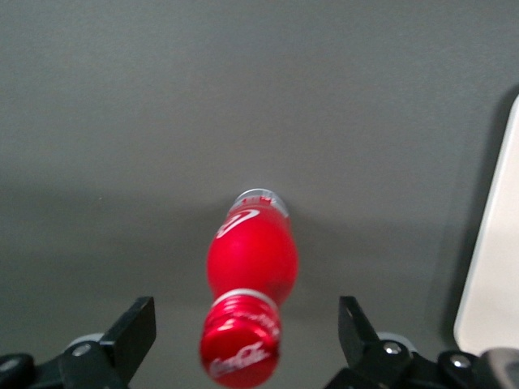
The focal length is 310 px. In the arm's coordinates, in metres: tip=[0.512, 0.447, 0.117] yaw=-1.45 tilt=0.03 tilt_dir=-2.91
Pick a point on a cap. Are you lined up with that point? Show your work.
Cap: at (240, 348)
Where the gripper would land: (243, 302)
Error right in the picture ≈ 0.001 m
Error up in the picture ≈ 0.004 m
Picture right, in the arm's axes = (cos(yaw), sin(yaw)) = (cos(-1.45), sin(-1.45)) = (0.121, -0.993)
Picture up, in the arm's axes = (-sin(yaw), cos(yaw)) = (0.993, 0.121)
Move = error right · picture right + error up · picture up = 0.001 · (0.121, -0.993) + 0.004 · (0.993, 0.121) = (0.004, -0.001) m
Goal = tip + move = (0.512, 0.447) + (0.004, -0.001) = (0.516, 0.446) m
Length of the move = √(0.004² + (-0.001)²) = 0.004 m
Lined up (within 0.02 m)? 0.004 < 0.02, so yes
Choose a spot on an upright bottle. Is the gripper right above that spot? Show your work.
Upright bottle: at (251, 258)
Where the gripper would land: (243, 302)
Error right in the picture ≈ 0.005 m
Error up in the picture ≈ 0.022 m
Picture right, in the arm's axes = (cos(yaw), sin(yaw)) = (cos(-1.45), sin(-1.45)) = (0.121, -0.993)
Picture up, in the arm's axes = (-sin(yaw), cos(yaw)) = (0.993, 0.121)
Move = error right · picture right + error up · picture up = 0.005 · (0.121, -0.993) + 0.022 · (0.993, 0.121) = (0.022, -0.002) m
Goal = tip + move = (0.512, 0.447) + (0.022, -0.002) = (0.534, 0.445) m
Length of the move = √(0.022² + (-0.002)²) = 0.022 m
Lined up (within 0.02 m)? 0.022 ≥ 0.02, so no
